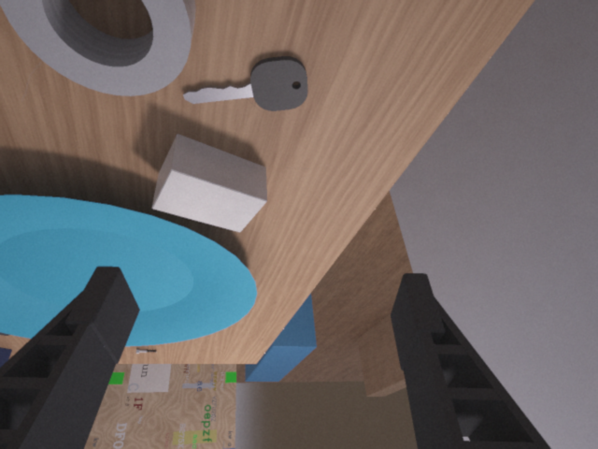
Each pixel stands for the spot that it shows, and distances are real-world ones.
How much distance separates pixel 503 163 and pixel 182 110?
1.767 feet

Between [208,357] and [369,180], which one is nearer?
[369,180]

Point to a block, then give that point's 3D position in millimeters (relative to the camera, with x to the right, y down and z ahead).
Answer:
[209,185], at (-43, -19, 176)

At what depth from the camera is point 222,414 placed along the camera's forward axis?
709 mm

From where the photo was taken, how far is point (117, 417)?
0.656 m

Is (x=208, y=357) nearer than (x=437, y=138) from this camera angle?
Yes

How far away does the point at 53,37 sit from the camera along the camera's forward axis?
0.120 metres

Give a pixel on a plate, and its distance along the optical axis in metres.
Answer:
[148,253], 0.259 metres

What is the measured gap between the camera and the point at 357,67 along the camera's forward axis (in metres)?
0.158

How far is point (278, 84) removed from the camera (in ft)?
0.520

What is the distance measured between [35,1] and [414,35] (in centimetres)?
13.3

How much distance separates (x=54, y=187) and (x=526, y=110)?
0.589 m

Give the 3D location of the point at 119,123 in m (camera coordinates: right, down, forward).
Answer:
(-0.085, -0.048, 0.172)

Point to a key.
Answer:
(263, 86)

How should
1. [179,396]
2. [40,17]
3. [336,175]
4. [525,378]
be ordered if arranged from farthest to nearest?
1. [179,396]
2. [525,378]
3. [336,175]
4. [40,17]

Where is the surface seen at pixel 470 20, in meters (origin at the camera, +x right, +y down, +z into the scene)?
(0.068, -0.082, 0.145)

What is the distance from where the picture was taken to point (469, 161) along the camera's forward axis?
0.629 m

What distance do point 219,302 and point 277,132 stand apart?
0.187m

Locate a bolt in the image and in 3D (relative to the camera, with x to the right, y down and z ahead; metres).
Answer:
(144, 350), at (-0.185, 0.151, 0.436)

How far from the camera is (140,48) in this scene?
13.5 cm

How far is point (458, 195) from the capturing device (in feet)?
2.121
